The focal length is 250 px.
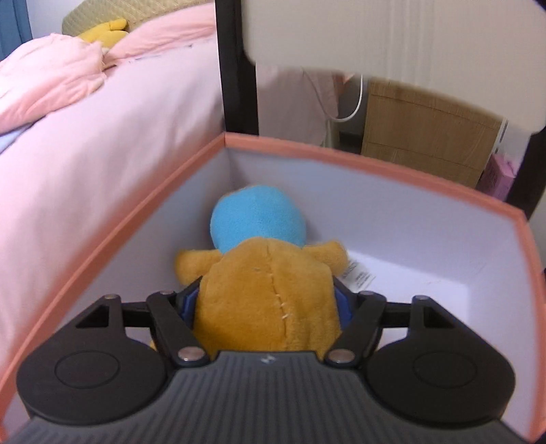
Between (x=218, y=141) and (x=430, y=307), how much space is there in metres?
0.217

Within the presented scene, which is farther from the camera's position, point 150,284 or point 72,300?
point 150,284

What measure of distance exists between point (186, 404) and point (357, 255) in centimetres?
25.1

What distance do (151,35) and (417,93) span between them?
76.9 cm

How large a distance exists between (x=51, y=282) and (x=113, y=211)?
68 mm

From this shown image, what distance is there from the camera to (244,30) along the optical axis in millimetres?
182

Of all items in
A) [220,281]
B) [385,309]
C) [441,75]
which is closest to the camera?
[385,309]

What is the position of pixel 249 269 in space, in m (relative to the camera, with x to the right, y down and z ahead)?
(-0.007, 0.023, 0.115)

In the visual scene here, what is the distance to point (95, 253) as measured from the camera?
140 millimetres

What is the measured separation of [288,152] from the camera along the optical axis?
0.219m

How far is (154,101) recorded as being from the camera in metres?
0.206

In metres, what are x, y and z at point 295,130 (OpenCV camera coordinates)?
(0.052, -0.159, 0.435)

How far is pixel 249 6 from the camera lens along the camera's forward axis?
0.541 ft

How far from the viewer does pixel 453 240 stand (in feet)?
0.627

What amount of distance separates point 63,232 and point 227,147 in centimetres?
16.9

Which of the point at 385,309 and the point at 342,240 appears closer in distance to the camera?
the point at 385,309

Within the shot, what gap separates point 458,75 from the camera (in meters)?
0.131

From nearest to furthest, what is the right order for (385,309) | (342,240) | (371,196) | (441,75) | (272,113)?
(385,309), (441,75), (371,196), (342,240), (272,113)

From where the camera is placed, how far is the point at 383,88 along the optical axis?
52.4cm

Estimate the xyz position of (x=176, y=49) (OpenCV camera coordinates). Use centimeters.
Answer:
(-20.9, -39.7, 47.0)

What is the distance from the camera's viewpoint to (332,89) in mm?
594

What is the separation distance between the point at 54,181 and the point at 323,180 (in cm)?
22.0
